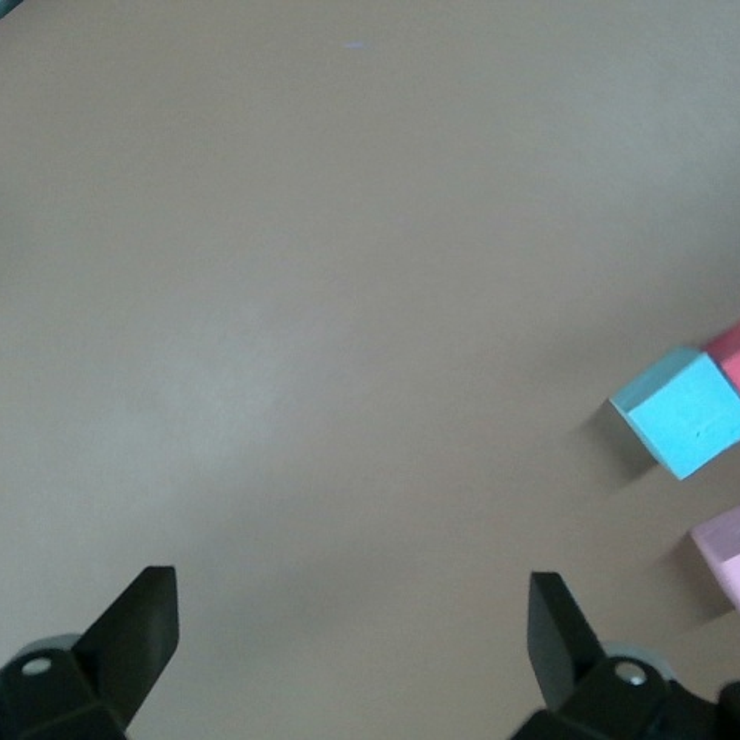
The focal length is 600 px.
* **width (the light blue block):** 6.6 centimeters.
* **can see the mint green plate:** NO.
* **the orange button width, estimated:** Not in this picture.
